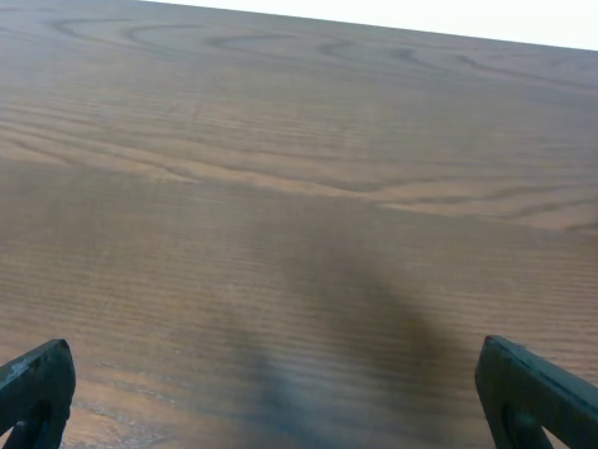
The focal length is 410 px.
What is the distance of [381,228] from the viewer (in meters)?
0.304

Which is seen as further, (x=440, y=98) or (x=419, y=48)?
(x=419, y=48)

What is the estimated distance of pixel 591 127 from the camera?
0.429 m

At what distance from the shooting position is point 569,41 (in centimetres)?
55.4

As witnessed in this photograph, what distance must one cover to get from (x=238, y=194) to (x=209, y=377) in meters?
0.142

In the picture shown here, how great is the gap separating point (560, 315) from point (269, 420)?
195 mm

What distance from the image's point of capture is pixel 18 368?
7.5 cm

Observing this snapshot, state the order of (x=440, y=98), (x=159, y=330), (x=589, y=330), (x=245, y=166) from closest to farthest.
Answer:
1. (x=159, y=330)
2. (x=589, y=330)
3. (x=245, y=166)
4. (x=440, y=98)

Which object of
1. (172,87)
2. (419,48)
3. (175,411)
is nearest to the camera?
(175,411)

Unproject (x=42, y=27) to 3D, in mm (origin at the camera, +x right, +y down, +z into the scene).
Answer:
(-307, -236, 466)

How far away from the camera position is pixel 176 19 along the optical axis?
0.511 meters

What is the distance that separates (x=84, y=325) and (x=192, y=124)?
0.673 feet

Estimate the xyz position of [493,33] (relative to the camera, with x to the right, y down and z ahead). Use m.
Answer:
(0.256, -0.252, 0.553)

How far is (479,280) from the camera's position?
28.2 cm

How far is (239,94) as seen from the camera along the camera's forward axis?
0.408m

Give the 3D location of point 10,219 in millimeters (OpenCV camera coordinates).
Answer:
(-201, -3, 272)

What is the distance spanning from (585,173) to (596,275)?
122 mm

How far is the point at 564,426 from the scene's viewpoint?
70 millimetres

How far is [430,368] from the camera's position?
0.772 ft

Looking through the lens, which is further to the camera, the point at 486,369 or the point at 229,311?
the point at 229,311

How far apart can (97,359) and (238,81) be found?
30.7 centimetres

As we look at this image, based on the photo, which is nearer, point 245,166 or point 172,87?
point 245,166

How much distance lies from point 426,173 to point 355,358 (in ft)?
0.599
